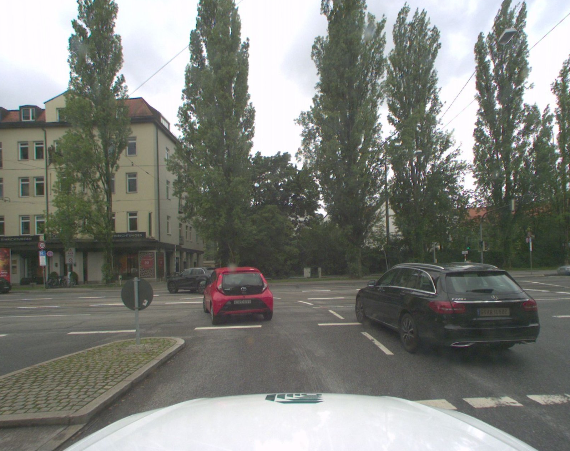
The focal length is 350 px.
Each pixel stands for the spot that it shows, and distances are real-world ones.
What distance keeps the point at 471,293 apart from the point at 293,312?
6.40m

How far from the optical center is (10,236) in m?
39.4

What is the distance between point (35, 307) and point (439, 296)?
16.1 metres

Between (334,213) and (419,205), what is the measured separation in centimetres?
1136

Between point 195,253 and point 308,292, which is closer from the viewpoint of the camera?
point 308,292

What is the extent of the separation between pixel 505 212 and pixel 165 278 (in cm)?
3785

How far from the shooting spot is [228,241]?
3151cm

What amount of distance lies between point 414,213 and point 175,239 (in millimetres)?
29043

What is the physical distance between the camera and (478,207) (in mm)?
40242

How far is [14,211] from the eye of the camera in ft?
130

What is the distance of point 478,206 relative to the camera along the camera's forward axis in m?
40.2

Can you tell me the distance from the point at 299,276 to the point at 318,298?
77.0 ft

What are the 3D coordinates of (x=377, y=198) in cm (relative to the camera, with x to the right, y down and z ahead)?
(827, -232, 3132)

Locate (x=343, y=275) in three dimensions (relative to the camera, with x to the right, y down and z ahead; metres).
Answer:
(6.42, 5.48, 37.74)

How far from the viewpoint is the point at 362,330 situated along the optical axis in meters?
7.45

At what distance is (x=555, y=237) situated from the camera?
41.3 metres

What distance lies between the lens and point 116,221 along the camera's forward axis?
39005 millimetres

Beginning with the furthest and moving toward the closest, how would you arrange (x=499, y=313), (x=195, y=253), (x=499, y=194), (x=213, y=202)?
(x=195, y=253)
(x=499, y=194)
(x=213, y=202)
(x=499, y=313)

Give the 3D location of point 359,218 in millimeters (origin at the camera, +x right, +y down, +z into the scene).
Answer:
(6872, -551, 32201)

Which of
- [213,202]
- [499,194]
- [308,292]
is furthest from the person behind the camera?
[499,194]

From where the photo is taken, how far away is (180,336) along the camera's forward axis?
7.38m
